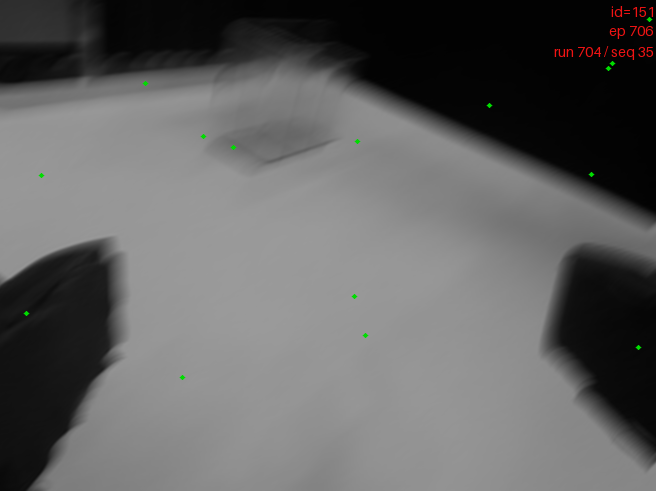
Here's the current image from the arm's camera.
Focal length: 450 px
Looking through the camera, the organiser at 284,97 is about 360 mm away.
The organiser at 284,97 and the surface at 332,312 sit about 190 mm from each other.
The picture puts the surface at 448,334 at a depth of 282 mm.
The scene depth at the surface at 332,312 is 266 mm.
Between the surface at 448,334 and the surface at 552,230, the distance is 239 mm.
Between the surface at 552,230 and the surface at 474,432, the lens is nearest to the surface at 474,432.
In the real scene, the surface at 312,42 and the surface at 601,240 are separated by 352 mm, point to point.
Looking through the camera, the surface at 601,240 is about 471 mm away.
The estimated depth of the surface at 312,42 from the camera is 439 mm.
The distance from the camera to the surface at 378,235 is 351 mm.
